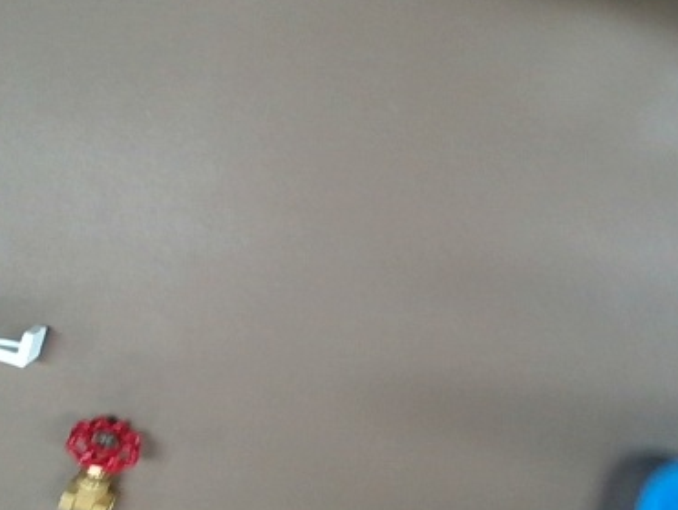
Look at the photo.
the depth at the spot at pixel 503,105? ~20 inches
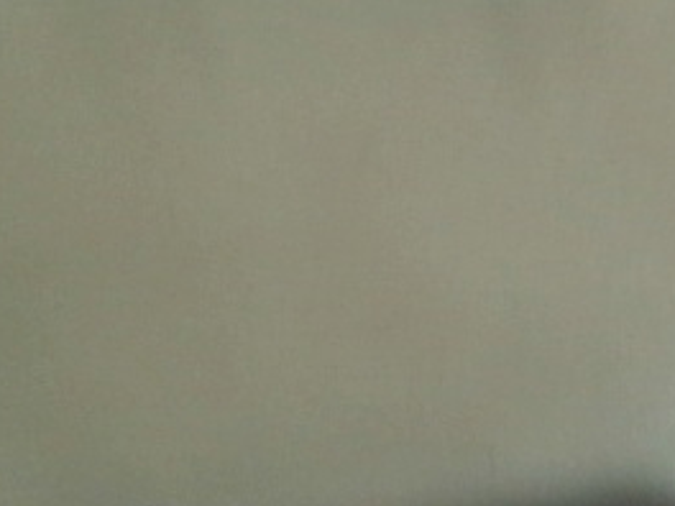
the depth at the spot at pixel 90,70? ~13 inches
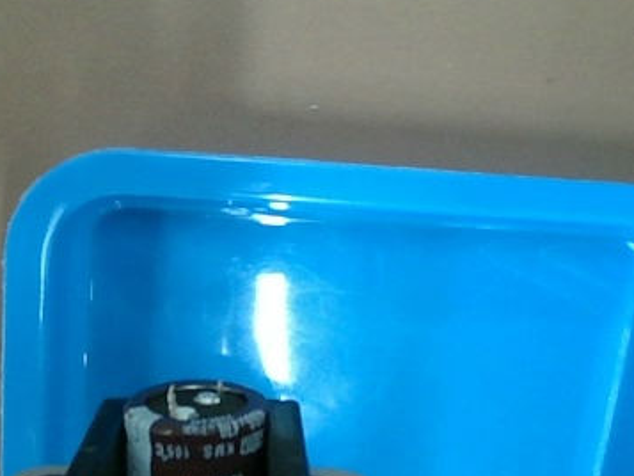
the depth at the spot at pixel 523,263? ~11 inches
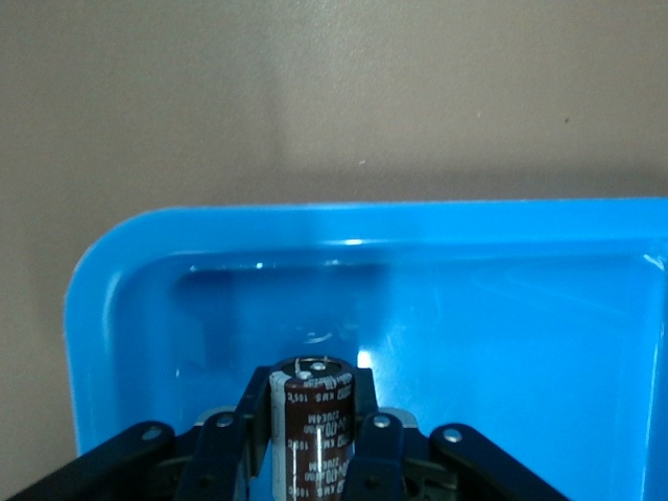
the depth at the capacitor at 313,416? ~5 inches
